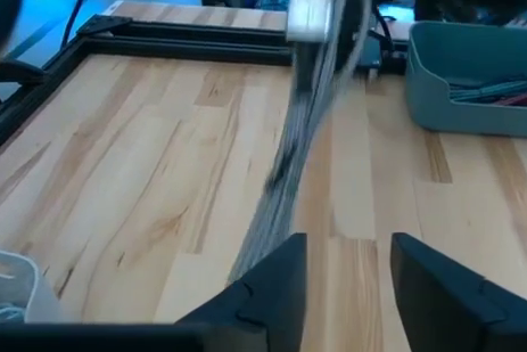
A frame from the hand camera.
Please say distance from gripper finger tip until the white bin at pixel (21, 287). (Unit: m)
Approximately 0.254 m.

